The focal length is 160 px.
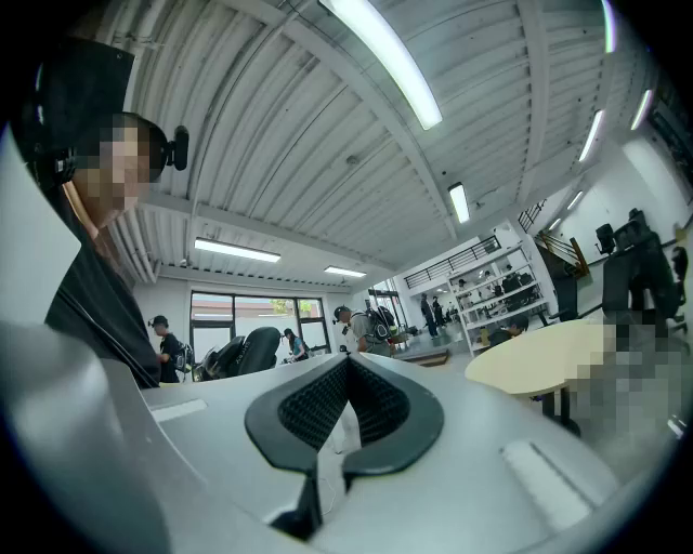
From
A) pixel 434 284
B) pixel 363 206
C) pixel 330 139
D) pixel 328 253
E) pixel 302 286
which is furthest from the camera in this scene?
pixel 434 284

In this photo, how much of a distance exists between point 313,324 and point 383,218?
3.64 metres

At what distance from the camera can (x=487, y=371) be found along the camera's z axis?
0.82 m

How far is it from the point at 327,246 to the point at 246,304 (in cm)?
250.9

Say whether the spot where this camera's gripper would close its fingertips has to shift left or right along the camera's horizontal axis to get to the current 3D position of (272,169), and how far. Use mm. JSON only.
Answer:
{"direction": "left", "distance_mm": 795}

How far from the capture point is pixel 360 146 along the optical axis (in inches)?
56.69

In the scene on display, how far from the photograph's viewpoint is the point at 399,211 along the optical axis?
260.6cm

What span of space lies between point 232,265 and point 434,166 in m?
3.88

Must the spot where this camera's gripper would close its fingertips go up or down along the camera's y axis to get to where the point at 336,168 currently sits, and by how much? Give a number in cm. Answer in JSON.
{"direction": "up", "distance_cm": 125.0}

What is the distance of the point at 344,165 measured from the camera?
161.9 centimetres

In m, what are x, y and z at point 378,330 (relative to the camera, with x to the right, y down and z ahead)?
(0.369, 0.695, 1.958)

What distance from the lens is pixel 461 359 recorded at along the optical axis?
3001 mm

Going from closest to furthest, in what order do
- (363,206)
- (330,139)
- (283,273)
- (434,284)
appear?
(330,139) → (363,206) → (283,273) → (434,284)

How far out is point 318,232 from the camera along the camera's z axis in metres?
2.65

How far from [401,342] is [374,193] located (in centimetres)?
552.7

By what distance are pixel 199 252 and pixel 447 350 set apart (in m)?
5.88

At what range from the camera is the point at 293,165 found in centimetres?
147.5

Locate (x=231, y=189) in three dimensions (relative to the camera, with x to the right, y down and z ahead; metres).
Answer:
(-1.336, -0.968, 1.494)

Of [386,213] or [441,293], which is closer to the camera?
[386,213]

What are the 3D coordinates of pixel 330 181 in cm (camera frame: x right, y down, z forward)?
(-21.5, -112.3, 178.9)

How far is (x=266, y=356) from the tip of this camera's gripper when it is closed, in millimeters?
250

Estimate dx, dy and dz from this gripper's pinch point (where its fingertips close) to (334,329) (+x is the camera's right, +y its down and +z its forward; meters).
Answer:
(-0.451, 1.640, 4.792)

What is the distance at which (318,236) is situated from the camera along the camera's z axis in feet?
9.02

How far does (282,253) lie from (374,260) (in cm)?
224.4

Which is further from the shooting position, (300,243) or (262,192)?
(300,243)

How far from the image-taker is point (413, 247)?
4.09m
